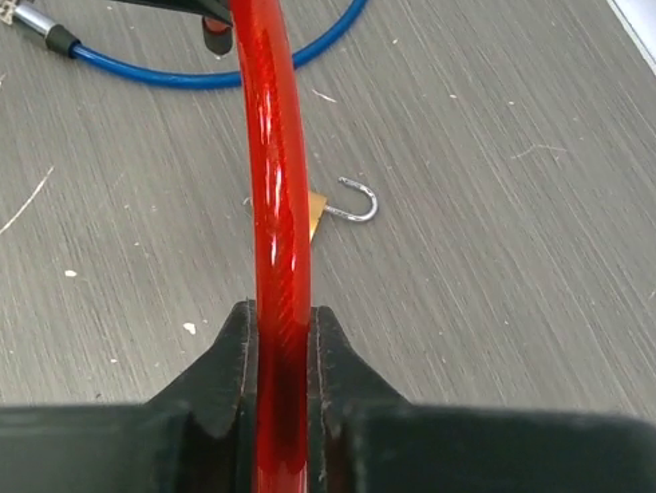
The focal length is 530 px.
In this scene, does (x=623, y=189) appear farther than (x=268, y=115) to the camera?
Yes

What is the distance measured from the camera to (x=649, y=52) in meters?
0.56

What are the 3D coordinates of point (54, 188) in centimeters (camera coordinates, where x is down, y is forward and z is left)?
(-4.9, 42.6, 23.0)

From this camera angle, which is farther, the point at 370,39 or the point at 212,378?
the point at 370,39

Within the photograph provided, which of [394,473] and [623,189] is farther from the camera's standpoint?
[623,189]

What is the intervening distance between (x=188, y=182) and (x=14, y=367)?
0.20 meters

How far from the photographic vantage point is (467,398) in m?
0.42

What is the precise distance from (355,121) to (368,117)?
14 mm

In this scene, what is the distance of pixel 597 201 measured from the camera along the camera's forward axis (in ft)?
1.62

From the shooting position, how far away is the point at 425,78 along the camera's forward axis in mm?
508

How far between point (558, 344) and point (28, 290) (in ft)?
1.42

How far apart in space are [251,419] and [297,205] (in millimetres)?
49

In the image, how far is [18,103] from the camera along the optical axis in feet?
1.46

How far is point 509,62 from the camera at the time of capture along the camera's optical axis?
0.53 meters

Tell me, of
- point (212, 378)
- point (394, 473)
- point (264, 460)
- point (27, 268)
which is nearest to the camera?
point (394, 473)

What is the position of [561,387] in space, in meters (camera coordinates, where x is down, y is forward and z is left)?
(0.115, 0.436, -0.189)

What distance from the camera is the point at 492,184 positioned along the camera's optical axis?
19.03 inches

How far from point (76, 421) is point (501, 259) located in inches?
18.13

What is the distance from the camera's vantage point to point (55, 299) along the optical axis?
0.40m

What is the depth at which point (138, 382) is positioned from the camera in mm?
391

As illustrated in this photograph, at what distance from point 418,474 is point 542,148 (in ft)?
1.70

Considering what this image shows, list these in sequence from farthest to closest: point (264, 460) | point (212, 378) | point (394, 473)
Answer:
point (264, 460)
point (212, 378)
point (394, 473)

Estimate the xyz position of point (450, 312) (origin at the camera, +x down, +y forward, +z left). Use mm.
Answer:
(55, 442, -101)
